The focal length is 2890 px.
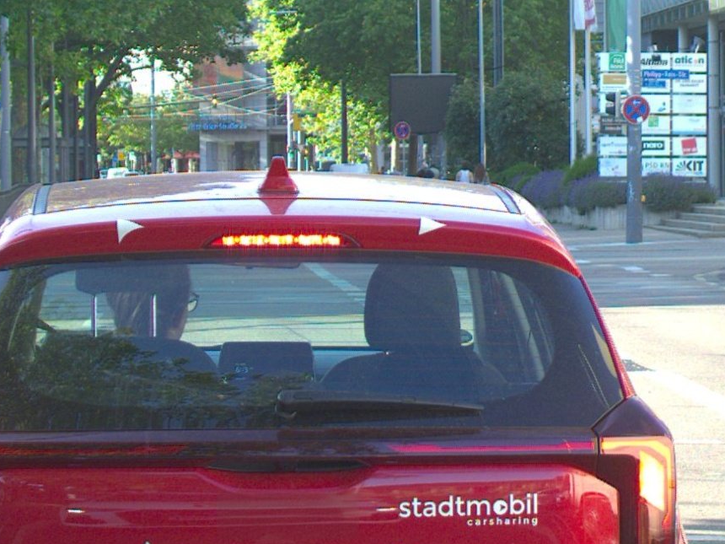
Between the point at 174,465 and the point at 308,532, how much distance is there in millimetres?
264

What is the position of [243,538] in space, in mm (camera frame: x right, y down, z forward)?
(-210, 467, 5122)

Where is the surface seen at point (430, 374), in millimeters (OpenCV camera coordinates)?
(125, 189, 5348)

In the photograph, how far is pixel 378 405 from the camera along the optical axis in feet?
17.1

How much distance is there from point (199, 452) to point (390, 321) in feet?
1.67

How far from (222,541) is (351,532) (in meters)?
0.23

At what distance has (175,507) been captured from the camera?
510 cm

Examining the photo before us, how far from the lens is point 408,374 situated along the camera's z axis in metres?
5.34

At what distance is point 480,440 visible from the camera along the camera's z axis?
16.9ft

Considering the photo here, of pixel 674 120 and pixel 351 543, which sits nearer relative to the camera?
pixel 351 543

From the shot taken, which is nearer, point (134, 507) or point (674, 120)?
point (134, 507)

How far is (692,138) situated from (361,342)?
63.8m

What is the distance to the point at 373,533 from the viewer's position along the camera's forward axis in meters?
5.13

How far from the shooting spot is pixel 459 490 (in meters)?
5.10

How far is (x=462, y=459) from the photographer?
202 inches

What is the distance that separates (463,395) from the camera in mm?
5203

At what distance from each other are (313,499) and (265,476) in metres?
0.10

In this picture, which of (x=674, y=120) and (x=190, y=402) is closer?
(x=190, y=402)

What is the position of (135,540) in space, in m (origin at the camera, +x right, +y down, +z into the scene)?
(-0.40, 0.47, 5.13)

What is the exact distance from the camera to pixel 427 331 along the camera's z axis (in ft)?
17.3

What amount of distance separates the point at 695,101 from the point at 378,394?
64.0m
